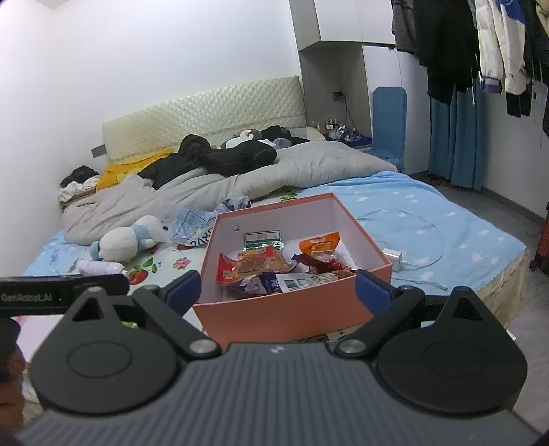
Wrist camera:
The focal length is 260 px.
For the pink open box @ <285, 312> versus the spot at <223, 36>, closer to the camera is the pink open box @ <285, 312>.
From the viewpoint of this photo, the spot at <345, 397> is 4.0 cm away.
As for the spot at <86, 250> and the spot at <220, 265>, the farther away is the spot at <86, 250>.
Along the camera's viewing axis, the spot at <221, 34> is 181.0 cm out.
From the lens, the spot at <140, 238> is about 71.0 cm away.
